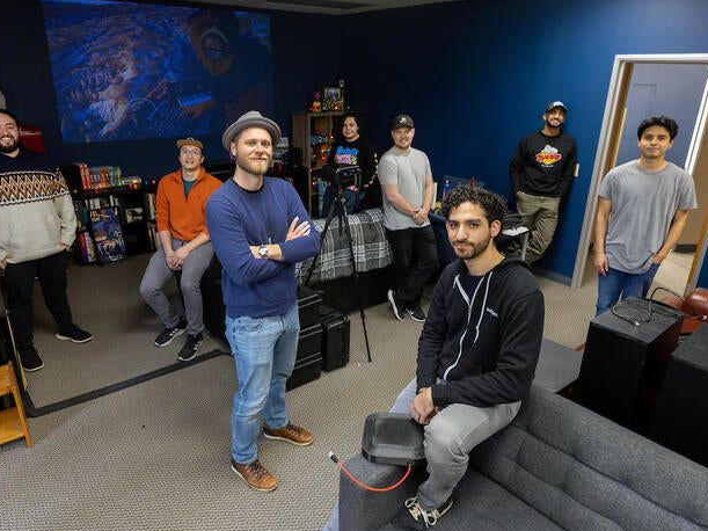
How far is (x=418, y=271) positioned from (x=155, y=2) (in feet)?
13.3

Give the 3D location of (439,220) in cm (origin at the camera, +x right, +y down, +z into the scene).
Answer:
(71, -37, 418)

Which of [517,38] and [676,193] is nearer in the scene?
[676,193]

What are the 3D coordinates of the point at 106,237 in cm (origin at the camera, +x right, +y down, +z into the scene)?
(-255, -29, 507)

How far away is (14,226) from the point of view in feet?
9.59

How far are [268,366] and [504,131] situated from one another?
3.86m

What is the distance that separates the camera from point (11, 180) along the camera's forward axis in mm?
2860

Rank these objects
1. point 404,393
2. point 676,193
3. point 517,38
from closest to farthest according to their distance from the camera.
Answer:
point 404,393, point 676,193, point 517,38

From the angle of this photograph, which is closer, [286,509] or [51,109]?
[286,509]

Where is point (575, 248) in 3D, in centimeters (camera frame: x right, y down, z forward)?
(204, -16, 471)

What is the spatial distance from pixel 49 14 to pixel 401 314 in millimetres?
4378

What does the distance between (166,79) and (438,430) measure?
5.25m

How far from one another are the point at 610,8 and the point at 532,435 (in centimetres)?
382

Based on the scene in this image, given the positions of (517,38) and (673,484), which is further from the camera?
(517,38)

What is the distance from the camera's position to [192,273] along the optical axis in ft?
11.0

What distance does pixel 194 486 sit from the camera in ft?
7.79

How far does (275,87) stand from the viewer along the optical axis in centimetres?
655

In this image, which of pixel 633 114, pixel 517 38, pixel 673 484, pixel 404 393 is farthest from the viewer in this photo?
pixel 633 114

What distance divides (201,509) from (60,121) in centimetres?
439

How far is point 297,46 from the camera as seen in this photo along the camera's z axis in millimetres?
6584

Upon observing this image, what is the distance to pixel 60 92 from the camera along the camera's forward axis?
4.90m

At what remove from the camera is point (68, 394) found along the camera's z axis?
3009 mm

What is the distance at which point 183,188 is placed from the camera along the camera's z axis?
3.38m
